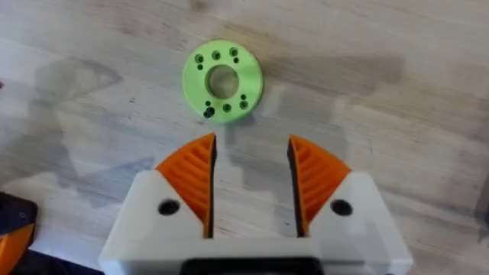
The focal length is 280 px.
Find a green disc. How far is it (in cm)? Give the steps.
Location: (219, 53)
Edge pixels: (222, 40), (222, 122)
Apparent size = 122 - 40 = 82 px
Actual size ≈ 8.8 cm
Depth = focal length * actual size / apparent size = 280 * 8.8 / 82 = 30.0 cm
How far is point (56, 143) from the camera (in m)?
0.352
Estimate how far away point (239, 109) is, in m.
0.309
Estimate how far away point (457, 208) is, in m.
0.336
